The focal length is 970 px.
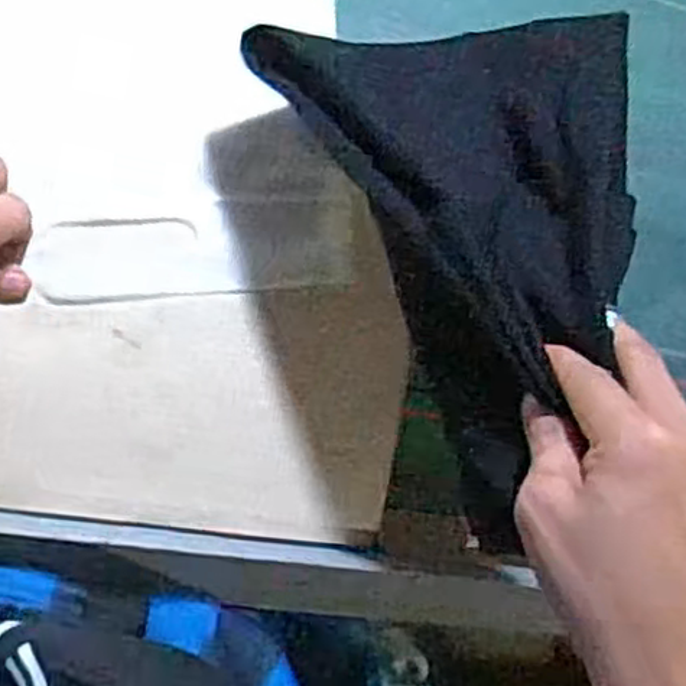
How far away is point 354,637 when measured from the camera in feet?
1.562

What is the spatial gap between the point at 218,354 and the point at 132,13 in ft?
0.629

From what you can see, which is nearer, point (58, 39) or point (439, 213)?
point (439, 213)

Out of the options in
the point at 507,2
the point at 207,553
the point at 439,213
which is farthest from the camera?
the point at 507,2

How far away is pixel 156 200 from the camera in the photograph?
527 millimetres

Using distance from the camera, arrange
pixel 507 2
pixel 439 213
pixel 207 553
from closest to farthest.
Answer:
1. pixel 439 213
2. pixel 207 553
3. pixel 507 2

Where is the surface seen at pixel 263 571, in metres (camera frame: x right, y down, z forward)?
(-0.041, 0.117, 0.499)

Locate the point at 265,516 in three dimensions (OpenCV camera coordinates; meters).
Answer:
(-0.042, 0.092, 0.517)

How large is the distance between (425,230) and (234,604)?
214 millimetres

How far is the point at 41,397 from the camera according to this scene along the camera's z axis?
1.673 ft

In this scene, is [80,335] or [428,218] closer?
[428,218]

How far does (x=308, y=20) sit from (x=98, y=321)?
0.672 feet

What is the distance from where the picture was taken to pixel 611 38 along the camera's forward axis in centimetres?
49.9

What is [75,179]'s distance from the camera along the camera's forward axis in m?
0.519

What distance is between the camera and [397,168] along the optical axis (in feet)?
1.497

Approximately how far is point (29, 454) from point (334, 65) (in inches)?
9.95

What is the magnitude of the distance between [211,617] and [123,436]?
105mm

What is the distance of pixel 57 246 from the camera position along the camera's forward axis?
515 millimetres

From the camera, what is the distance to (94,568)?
496 mm

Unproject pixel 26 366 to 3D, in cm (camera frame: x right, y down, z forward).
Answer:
(-16.7, 1.2, 50.9)

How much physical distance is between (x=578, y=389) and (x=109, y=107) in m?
0.301

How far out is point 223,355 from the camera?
20.70 inches

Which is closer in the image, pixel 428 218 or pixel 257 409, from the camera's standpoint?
pixel 428 218
